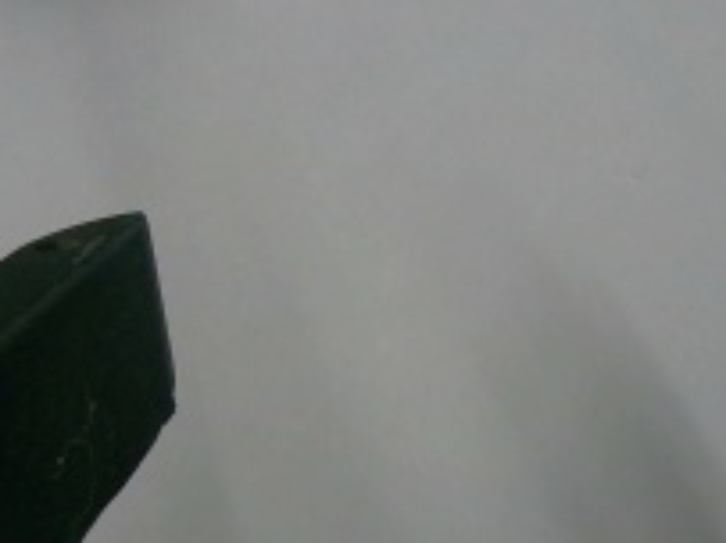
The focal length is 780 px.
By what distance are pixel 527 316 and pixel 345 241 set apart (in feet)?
0.155

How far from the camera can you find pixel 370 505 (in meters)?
0.159

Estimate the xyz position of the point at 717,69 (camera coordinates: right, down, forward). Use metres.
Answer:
(0.090, -0.052, 0.185)

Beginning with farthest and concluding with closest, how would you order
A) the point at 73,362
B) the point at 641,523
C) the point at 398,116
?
the point at 398,116 > the point at 641,523 > the point at 73,362

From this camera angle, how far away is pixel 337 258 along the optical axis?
185 millimetres

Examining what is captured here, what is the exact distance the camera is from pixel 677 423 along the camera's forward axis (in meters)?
0.151

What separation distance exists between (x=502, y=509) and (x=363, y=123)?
10.2 cm

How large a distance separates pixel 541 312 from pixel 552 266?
12mm

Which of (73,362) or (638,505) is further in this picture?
(638,505)

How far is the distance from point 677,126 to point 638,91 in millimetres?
14

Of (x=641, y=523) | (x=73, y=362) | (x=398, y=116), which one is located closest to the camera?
(x=73, y=362)

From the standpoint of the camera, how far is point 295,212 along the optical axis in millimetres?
193

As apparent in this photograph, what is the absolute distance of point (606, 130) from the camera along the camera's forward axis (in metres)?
0.185

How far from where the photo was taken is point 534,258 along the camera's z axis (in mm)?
174

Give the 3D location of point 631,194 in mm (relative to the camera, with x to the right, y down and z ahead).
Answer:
(63, -18, 175)

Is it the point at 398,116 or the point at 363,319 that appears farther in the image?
the point at 398,116

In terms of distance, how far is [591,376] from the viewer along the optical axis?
15.9 cm

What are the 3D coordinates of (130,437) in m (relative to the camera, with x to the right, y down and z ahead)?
(-0.024, 0.017, 0.086)

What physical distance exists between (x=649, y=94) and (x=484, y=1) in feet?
0.179

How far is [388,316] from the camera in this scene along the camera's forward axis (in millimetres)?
176

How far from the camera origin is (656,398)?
6.05 inches

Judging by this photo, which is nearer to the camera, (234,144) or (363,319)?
(363,319)
